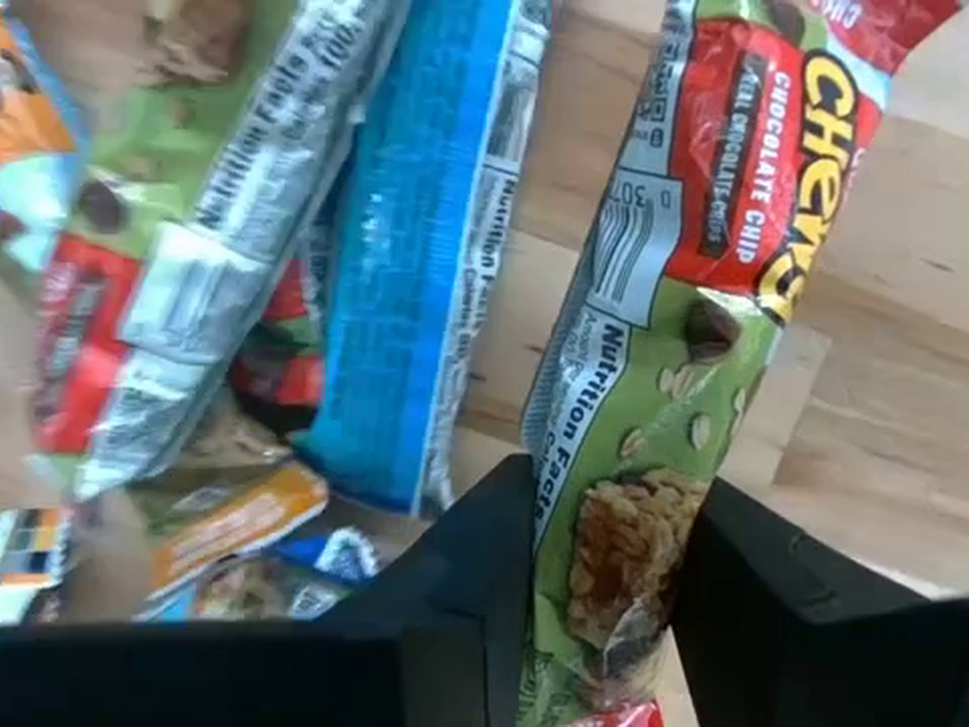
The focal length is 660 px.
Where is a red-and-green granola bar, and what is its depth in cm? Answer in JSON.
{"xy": [683, 303], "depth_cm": 8.3}
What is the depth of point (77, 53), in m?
0.136
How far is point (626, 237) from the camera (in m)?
0.089
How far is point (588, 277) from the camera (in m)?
0.095
